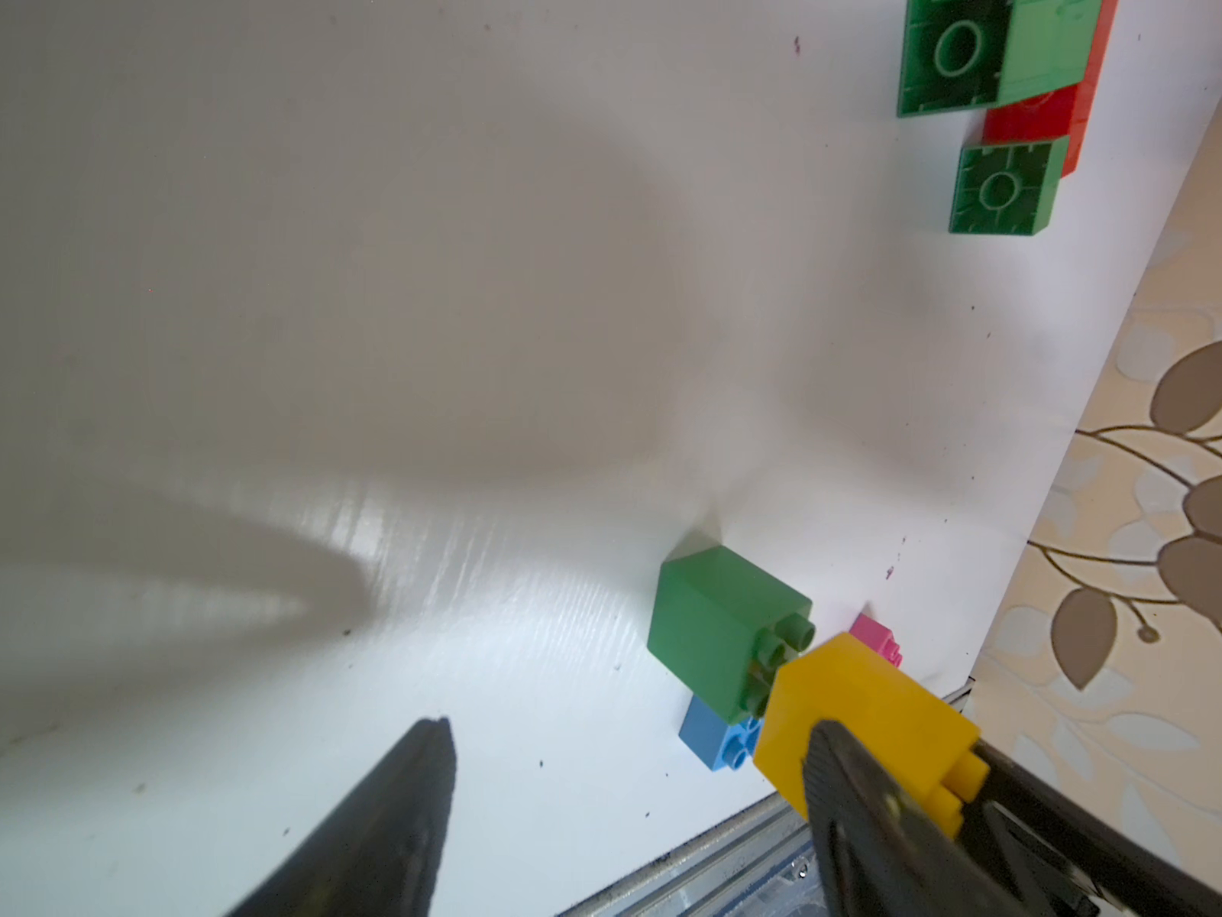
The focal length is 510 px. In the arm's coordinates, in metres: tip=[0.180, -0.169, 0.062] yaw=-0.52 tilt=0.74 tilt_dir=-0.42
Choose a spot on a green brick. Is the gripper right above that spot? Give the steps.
Green brick: at (732, 622)
Where the gripper would land: (501, 612)
Gap right in the image: about 0.054 m
Gap up in the image: about -0.014 m
Image right, in the arm's axes = (cos(yaw), sin(yaw)) = (cos(-0.52), sin(-0.52)) = (0.868, -0.497)
Image up, in the arm's axes = (-sin(yaw), cos(yaw)) = (0.497, 0.868)
Move = gap right * image right + gap up * image up = 0.054 * (0.868, -0.497) + (-0.014) * (0.497, 0.868) = (0.040, -0.039) m
Goal = tip + move = (0.180, -0.169) + (0.040, -0.039) = (0.220, -0.208) m
Length of the move = sqrt(0.040^2 + (-0.039)^2) = 0.056 m
Lined up (within 0.02 m)? 0.056 >= 0.02, so no
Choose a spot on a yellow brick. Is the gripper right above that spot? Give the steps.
Yellow brick: at (843, 685)
Where the gripper would land: (501, 612)
Gap right in the image: about 0.063 m
Gap up in the image: about -0.020 m
Image right, in the arm's axes = (cos(yaw), sin(yaw)) = (cos(-0.52), sin(-0.52)) = (0.868, -0.497)
Image up, in the arm's axes = (-sin(yaw), cos(yaw)) = (0.497, 0.868)
Move = gap right * image right + gap up * image up = 0.063 * (0.868, -0.497) + (-0.020) * (0.497, 0.868) = (0.045, -0.049) m
Goal = tip + move = (0.180, -0.169) + (0.045, -0.049) = (0.225, -0.218) m
Length of the move = sqrt(0.045^2 + (-0.049)^2) = 0.067 m
Lined up (within 0.02 m)? 0.067 >= 0.02, so no
